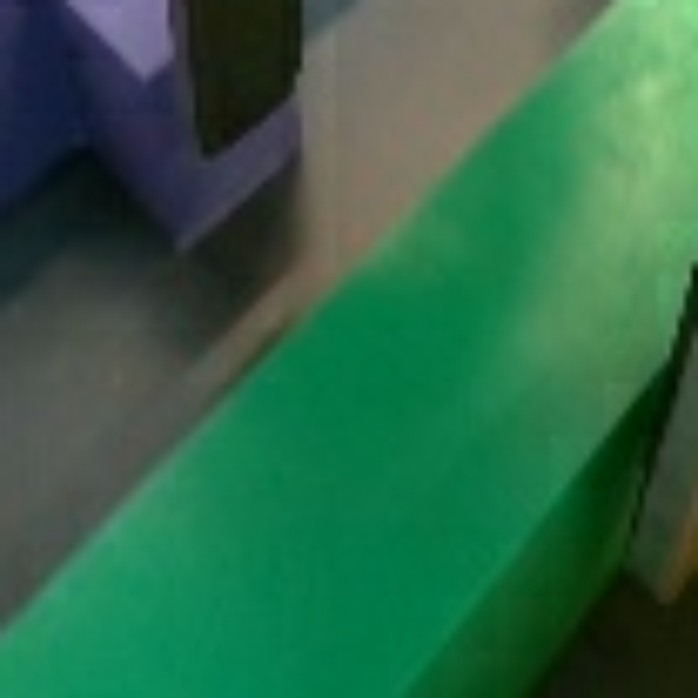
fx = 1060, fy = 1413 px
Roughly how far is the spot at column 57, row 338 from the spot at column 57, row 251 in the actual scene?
1.6 centimetres
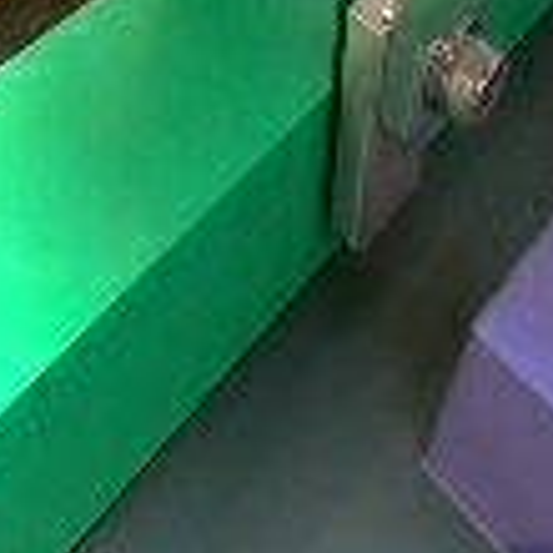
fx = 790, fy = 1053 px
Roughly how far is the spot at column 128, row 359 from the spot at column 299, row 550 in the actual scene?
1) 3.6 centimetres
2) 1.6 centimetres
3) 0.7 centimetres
1) 3.6 centimetres
